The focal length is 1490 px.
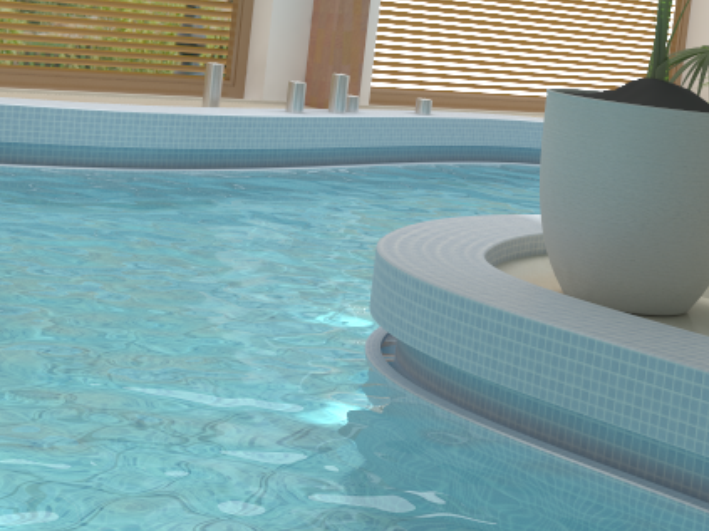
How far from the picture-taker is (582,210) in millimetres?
4449

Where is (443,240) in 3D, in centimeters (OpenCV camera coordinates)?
(30, -9, 504)

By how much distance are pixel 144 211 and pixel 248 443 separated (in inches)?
135

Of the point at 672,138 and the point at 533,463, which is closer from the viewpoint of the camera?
the point at 533,463

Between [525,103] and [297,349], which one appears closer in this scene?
[297,349]

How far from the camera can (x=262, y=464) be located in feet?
11.8

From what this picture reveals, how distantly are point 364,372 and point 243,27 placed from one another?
6.66 meters

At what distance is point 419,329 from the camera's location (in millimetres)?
4320

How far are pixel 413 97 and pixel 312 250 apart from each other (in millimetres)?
5772

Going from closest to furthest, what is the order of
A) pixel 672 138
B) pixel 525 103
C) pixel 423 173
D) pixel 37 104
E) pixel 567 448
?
pixel 567 448 < pixel 672 138 < pixel 37 104 < pixel 423 173 < pixel 525 103

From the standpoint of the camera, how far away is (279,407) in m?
4.08

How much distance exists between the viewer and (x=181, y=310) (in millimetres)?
5089

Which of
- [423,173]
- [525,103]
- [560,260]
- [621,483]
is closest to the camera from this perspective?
[621,483]

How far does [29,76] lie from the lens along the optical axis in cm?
975

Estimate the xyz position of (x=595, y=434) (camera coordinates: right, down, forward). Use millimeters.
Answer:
(633, 441, 3933)

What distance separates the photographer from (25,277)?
534cm

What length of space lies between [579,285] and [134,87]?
6.29 meters

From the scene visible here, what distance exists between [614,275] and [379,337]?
2.92 feet

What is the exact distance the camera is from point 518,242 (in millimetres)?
5311

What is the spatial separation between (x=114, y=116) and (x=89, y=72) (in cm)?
198

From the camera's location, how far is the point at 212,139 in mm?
8679

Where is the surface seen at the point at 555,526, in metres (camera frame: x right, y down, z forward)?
(0.45, 0.58, 3.39)
